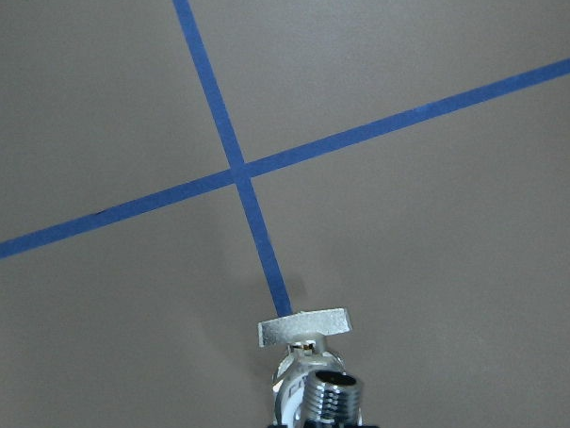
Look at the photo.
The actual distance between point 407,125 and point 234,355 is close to 18.5 centimeters.
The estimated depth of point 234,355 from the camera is 27.3 centimeters.
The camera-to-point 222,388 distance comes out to 27.1 centimeters.
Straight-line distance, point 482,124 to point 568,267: 10.6 centimeters.
